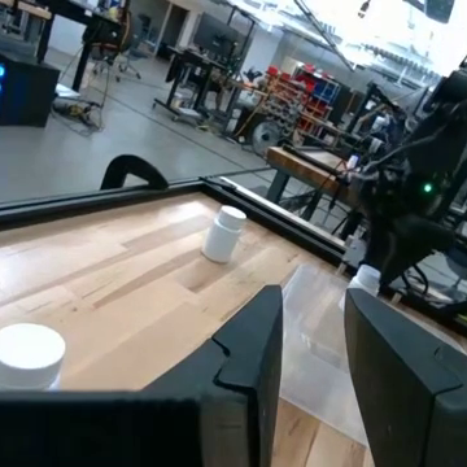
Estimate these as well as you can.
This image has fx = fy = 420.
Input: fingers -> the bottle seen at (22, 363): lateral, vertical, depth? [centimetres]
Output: left by 14.5 centimeters / down by 8.1 centimeters / forward by 8.5 centimeters
